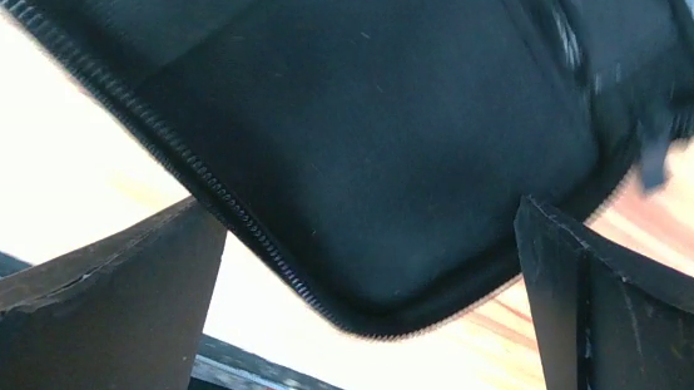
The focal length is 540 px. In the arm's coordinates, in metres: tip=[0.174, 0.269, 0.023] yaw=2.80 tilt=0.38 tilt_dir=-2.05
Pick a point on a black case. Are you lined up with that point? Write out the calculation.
Black case: at (375, 26)
Where the gripper would land: (368, 192)
Error right in the image ≈ 0.003 m
Error up in the image ≈ 0.048 m
Image right, in the arm's axes = (cos(yaw), sin(yaw)) = (cos(2.80), sin(2.80)) = (-0.942, 0.335)
Image up, in the arm's axes = (-sin(yaw), cos(yaw)) = (-0.335, -0.942)
Move = error right × image right + error up × image up = 0.003 × (-0.942, 0.335) + 0.048 × (-0.335, -0.942) = (-0.019, -0.044) m
New position = tip + move = (0.174, 0.269) + (-0.019, -0.044) = (0.155, 0.225) m
Distance to move = √((-0.019)² + (-0.044)²) = 0.048 m
Lined up (within 0.02 m)? 0.048 ≥ 0.02, so no
